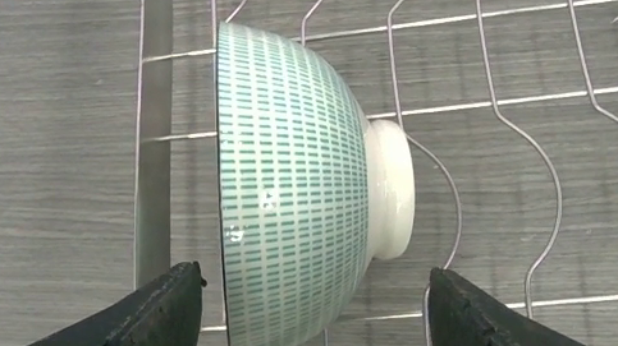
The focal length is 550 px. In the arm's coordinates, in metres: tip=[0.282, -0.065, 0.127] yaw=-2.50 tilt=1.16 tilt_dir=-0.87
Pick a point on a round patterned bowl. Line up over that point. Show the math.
Round patterned bowl: at (315, 164)
Going straight down, the gripper lands at: (311, 272)
Gap right in the image ≈ 0.003 m
Gap up in the image ≈ 0.025 m
Image right, in the arm's axes = (cos(yaw), sin(yaw)) = (cos(-2.50), sin(-2.50)) = (-0.801, -0.598)
Image up, in the arm's axes = (-sin(yaw), cos(yaw)) = (0.598, -0.801)
Move = gap right · image right + gap up · image up = 0.003 · (-0.801, -0.598) + 0.025 · (0.598, -0.801) = (0.013, -0.022) m
Goal = tip + move = (0.282, -0.065) + (0.013, -0.022) = (0.295, -0.087) m
Distance to move = √(0.013² + (-0.022)²) = 0.026 m
Lined up before moving (within 0.02 m)? 0.026 ≥ 0.02, so no
